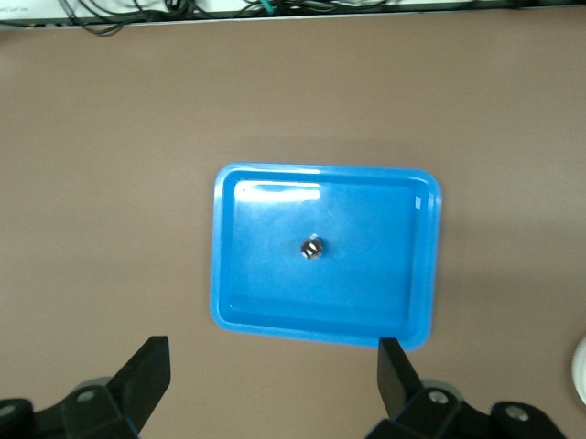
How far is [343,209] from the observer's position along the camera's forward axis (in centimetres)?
54.6

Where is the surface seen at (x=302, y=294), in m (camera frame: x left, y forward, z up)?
(-0.011, 0.564, -0.112)

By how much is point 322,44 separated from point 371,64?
3.17 inches

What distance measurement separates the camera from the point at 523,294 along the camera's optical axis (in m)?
0.51

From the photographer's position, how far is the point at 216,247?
564 mm

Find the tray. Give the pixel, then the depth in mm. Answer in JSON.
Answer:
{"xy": [265, 293], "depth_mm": 573}

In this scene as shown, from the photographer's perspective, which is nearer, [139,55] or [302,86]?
[302,86]

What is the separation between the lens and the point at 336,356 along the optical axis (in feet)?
1.84

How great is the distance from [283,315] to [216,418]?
0.713ft

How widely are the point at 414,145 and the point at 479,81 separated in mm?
127

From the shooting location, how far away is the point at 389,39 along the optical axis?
524mm

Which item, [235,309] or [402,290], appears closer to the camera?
[402,290]

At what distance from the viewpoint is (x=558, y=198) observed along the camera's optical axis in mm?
500

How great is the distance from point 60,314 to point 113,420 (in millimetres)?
670

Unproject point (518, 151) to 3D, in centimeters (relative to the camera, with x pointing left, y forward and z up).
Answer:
(-31.9, 50.4, 10.3)

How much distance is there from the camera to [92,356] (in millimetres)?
627

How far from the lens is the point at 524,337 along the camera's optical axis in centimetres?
51.8
